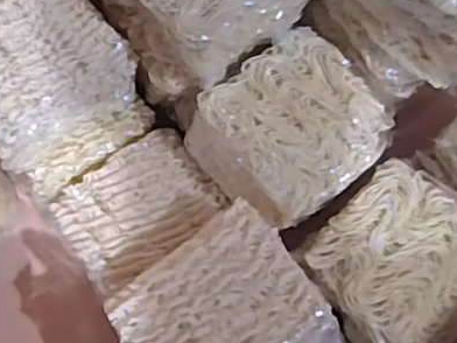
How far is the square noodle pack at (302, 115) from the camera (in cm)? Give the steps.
Endpoints: (221, 189), (361, 77)
Actual size: about 13.7 cm
Size in pixels = sqrt((361 - 221)^2 + (189 - 77)^2) = 179 px
Focal length: about 650 px
Depth = focal length * actual size / size in pixels = 650 * 13.7 / 179 = 49.7 cm
